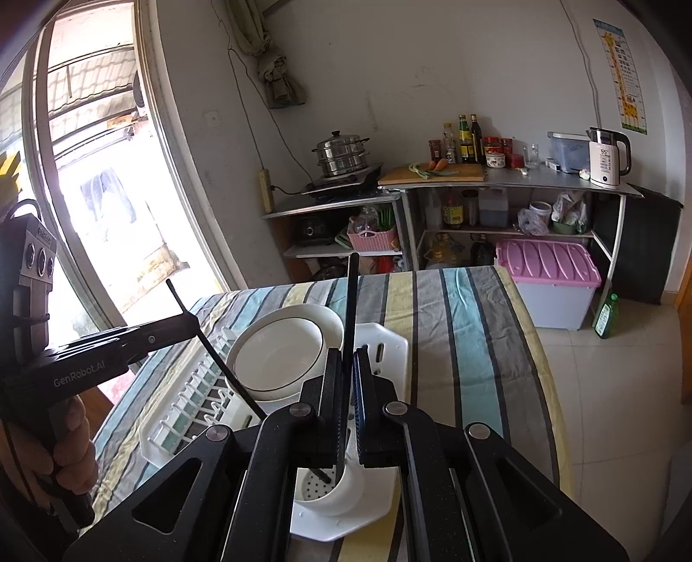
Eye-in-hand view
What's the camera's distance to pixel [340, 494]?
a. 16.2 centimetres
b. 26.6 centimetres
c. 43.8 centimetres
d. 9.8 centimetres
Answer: a
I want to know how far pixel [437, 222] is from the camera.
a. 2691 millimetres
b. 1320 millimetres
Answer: b
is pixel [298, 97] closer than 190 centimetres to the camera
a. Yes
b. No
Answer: a
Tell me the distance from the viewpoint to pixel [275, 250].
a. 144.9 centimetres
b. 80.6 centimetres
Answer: a
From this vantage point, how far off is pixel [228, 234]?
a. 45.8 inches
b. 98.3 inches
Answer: a
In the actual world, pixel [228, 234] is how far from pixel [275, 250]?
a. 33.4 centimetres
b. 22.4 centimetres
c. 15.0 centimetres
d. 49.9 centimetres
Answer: a
